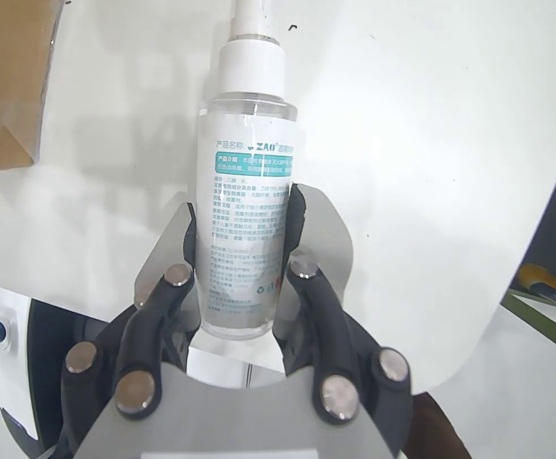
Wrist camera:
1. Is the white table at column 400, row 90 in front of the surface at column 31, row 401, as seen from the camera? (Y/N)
Y
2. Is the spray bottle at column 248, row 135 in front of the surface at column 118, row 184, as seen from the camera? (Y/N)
Y
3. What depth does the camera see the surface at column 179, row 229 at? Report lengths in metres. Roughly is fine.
0.10 metres
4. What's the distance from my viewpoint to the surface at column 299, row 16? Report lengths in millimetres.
128 millimetres
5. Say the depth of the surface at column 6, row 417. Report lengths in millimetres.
565 millimetres
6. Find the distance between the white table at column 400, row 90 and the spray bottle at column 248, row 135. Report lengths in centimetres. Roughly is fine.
10 centimetres
